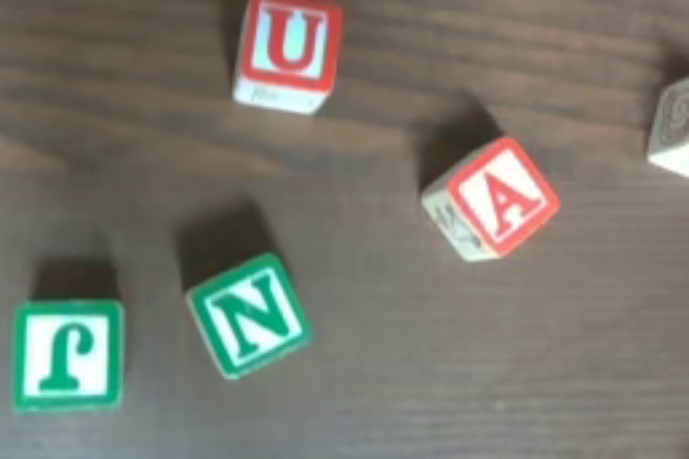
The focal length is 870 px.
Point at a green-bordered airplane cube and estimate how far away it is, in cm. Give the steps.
Pixel: (68, 366)
Endpoints: (14, 356), (121, 356)
Apparent size = 121 - 14 = 107 px
Actual size ≈ 3.0 cm
Depth = focal length * actual size / apparent size = 870 * 3.0 / 107 = 24.4 cm
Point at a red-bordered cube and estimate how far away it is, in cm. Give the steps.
Pixel: (490, 204)
Endpoints: (448, 236), (535, 169)
Apparent size = sqrt((535 - 448)^2 + (236 - 169)^2) = 110 px
Actual size ≈ 3.7 cm
Depth = focal length * actual size / apparent size = 870 * 3.7 / 110 = 29.3 cm
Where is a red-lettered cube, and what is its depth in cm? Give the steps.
Pixel: (292, 25)
Endpoints: (242, 45), (337, 60)
Apparent size = sqrt((337 - 242)^2 + (60 - 45)^2) = 96 px
Actual size ≈ 3.1 cm
Depth = focal length * actual size / apparent size = 870 * 3.1 / 96 = 28.1 cm
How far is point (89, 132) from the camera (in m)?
0.294
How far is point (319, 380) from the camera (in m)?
0.294
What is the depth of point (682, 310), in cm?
32.3
